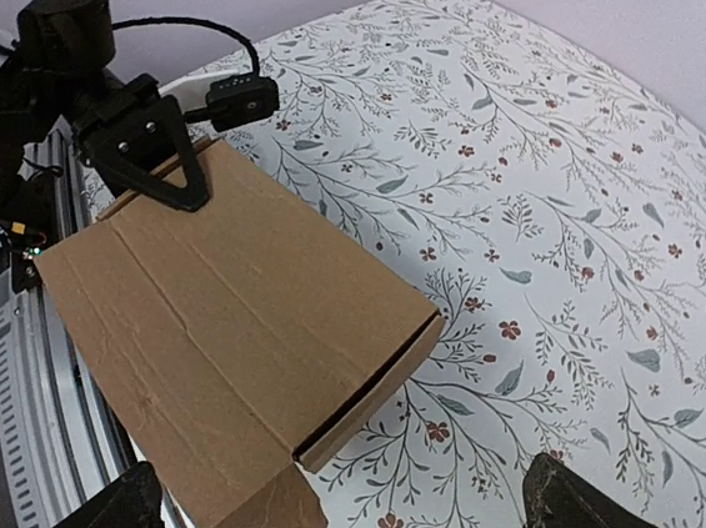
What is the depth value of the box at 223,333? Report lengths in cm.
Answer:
18.9 centimetres
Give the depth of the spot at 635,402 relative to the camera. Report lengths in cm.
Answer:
26.5 centimetres
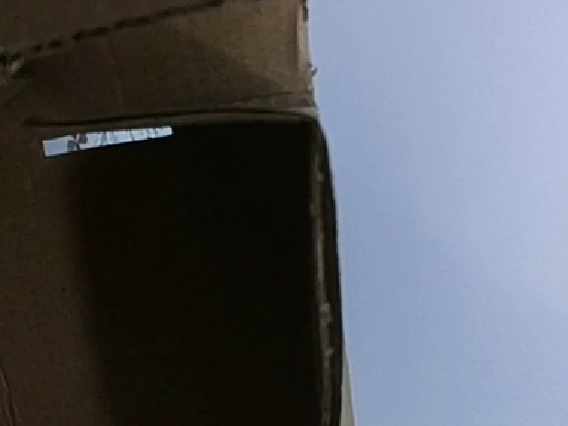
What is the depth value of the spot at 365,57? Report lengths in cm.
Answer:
57.7 centimetres
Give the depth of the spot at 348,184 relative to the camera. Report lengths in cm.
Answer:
59.8 centimetres
